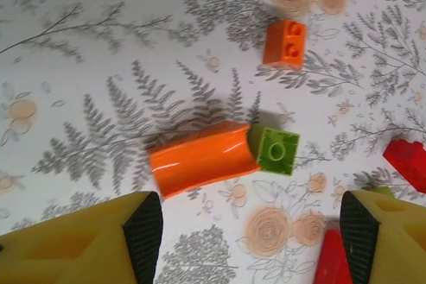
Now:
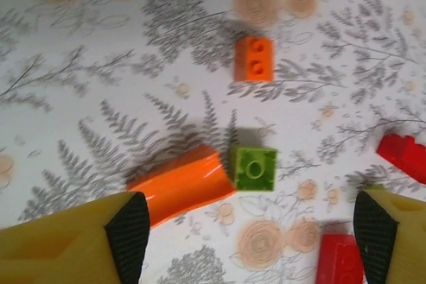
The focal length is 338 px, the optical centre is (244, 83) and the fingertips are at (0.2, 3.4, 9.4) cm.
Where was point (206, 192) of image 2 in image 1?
[225, 168]
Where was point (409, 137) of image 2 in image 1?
[418, 143]
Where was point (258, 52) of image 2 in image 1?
[295, 35]
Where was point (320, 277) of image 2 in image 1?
[320, 272]
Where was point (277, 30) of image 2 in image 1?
[308, 22]
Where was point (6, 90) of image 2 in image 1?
[40, 33]
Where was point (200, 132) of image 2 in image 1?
[224, 108]
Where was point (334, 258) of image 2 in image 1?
[339, 254]
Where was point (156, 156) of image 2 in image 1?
[179, 126]
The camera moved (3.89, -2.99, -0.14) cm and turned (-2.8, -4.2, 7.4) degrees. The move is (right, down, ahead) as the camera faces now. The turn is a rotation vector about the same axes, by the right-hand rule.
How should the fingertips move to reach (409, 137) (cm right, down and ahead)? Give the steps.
Match in image 1: (418, 143)
Lens distortion: small
With the camera's turn undone = (418, 143) rotated by (2.8, 4.2, -7.4) degrees = (455, 103)
Parallax in x = 455 - 409 = 46 px
Pixels from centre = 455 - 244 = 211 px
Depth = (focal length · move right - pixels from centre · move ahead) / parallax = (338 · 3.89 - 211 · (-0.14)) / 46 = (1314.82 - (-29.54)) / 46 = 1344.36 / 46 = 29.2 cm
Right of the camera = (x - centre x) · depth / focal length = (409 - 244) · 29.2 / 338 = 14.3 cm
Down from the camera = (y - centre y) · depth / focal length = (137 - 83) · 29.2 / 338 = 4.7 cm
Offset = (right, down, depth) - fingertips = (14.3, 4.7, 29.2) - (0.2, 3.4, 9.4) = (14.1, 1.3, 19.8) cm
Between the fingers? no
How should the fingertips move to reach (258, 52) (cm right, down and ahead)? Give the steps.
Match in image 1: (295, 35)
Lens distortion: small
With the camera's turn undone = (295, 35) rotated by (2.8, 4.2, -7.4) degrees = (313, 9)
Parallax in x = 313 - 258 = 55 px
Pixels from centre = 313 - 244 = 69 px
Depth = (focal length · move right - pixels from centre · move ahead) / parallax = (338 · 3.89 - 69 · (-0.14)) / 55 = (1314.82 - (-9.66)) / 55 = 1324.48 / 55 = 24.1 cm
Right of the camera = (x - centre x) · depth / focal length = (258 - 244) · 24.1 / 338 = 1.0 cm
Down from the camera = (y - centre y) · depth / focal length = (52 - 83) · 24.1 / 338 = -2.2 cm
Offset = (right, down, depth) - fingertips = (1.0, -2.2, 24.1) - (0.2, 3.4, 9.4) = (0.8, -5.6, 14.7) cm
Between the fingers? no
